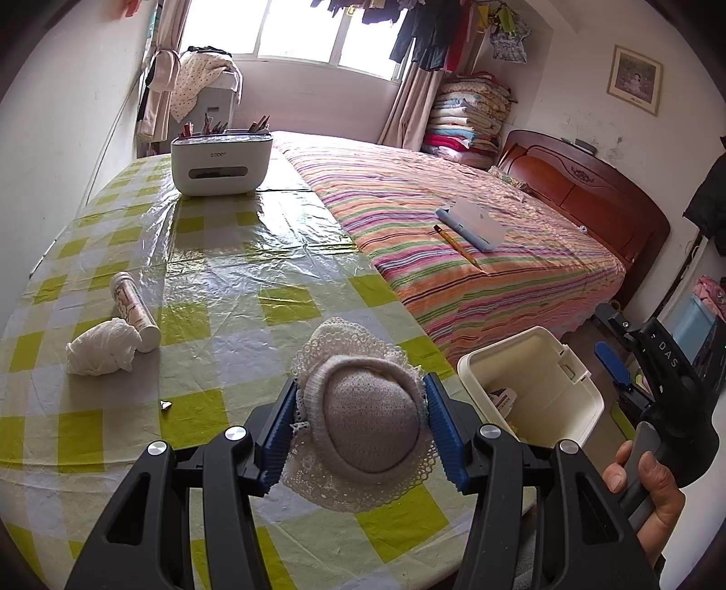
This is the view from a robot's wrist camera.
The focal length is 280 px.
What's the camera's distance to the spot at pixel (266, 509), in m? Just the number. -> 0.14
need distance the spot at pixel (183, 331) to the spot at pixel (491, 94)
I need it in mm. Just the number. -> 2983
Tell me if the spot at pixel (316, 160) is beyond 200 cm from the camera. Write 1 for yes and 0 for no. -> 0
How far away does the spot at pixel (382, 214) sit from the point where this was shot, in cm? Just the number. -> 53
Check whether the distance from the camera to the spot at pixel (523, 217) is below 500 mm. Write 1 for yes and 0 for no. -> 0
